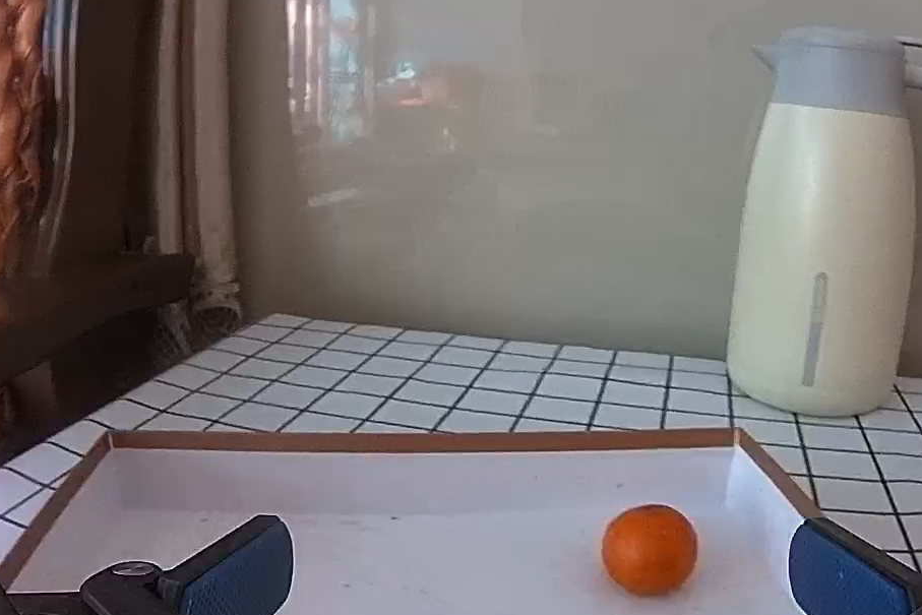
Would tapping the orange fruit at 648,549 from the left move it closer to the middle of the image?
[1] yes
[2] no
[2] no
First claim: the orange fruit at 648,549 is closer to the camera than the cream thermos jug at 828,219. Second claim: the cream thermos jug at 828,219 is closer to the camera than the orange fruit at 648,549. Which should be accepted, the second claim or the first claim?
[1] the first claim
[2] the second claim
[1] the first claim
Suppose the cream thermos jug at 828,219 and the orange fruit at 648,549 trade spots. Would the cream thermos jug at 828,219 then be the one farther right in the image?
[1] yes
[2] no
[2] no
